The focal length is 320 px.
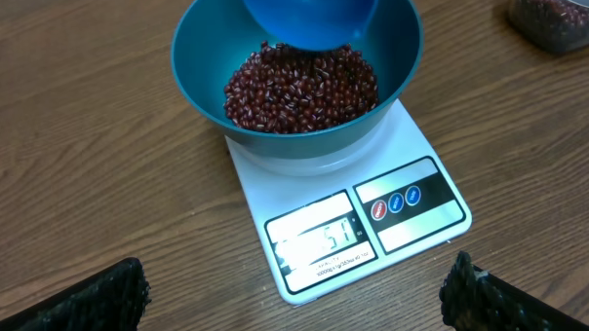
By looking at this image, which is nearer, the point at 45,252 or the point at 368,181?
the point at 368,181

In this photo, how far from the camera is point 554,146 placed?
0.857 feet

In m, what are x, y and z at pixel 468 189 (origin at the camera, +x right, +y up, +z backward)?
(0.141, -0.019, -0.252)

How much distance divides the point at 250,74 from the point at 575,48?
312 millimetres

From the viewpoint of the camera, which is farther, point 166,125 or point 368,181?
point 166,125

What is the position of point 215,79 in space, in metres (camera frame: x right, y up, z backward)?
(-0.065, 0.070, -0.259)

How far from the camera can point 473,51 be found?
1.044ft

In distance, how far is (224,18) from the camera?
256mm

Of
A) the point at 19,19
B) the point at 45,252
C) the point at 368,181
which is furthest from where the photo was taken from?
the point at 19,19

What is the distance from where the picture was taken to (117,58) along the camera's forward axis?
1.199 ft

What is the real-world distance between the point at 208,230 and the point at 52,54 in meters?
0.311

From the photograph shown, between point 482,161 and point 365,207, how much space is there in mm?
115

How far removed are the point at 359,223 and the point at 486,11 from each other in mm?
291

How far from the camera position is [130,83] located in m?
0.345

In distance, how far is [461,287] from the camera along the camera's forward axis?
91 mm

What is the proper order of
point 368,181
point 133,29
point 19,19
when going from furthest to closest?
1. point 19,19
2. point 133,29
3. point 368,181

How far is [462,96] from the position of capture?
293 mm

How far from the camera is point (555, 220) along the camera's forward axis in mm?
234

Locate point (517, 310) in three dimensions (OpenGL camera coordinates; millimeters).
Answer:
(49, -32, -67)

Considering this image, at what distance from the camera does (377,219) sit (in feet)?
0.761

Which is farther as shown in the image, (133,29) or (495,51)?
(133,29)

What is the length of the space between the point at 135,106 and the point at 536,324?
0.354m

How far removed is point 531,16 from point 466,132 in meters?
0.138
